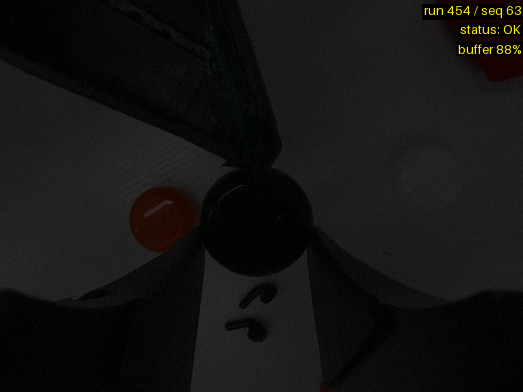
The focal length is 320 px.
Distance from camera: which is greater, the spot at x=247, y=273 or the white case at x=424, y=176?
the white case at x=424, y=176

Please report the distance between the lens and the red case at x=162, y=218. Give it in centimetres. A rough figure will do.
23 centimetres

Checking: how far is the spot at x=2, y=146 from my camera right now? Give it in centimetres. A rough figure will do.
25 centimetres

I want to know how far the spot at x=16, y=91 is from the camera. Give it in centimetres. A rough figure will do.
25 centimetres

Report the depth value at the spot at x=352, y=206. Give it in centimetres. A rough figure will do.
24 centimetres

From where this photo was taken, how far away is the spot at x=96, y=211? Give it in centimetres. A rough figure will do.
25 centimetres

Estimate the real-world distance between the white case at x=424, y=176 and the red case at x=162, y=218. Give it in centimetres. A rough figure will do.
19 centimetres

